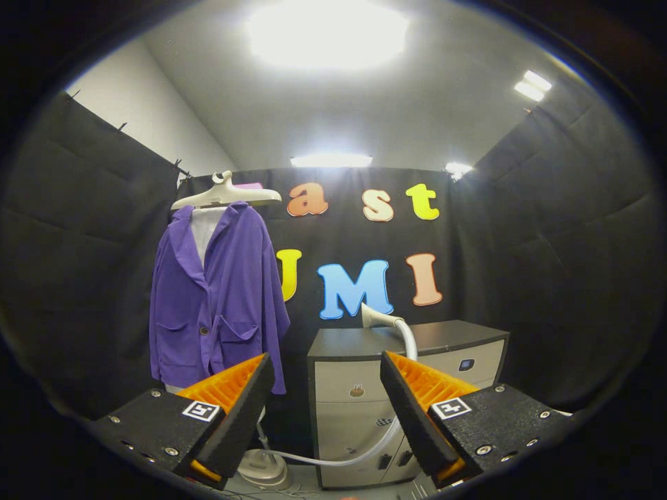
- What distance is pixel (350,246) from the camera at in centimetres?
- ~116.9 cm
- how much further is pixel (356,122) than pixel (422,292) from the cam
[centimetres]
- ~147.3 cm
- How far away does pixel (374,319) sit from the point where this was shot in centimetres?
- ~70.4 cm
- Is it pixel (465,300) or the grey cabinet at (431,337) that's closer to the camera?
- the grey cabinet at (431,337)
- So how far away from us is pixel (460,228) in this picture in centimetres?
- ~110.5 cm
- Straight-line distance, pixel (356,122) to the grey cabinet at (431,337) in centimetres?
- ~293.6 cm
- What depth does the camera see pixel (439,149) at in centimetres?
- ~284.5 cm
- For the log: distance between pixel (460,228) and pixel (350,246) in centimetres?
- ~61.9 cm
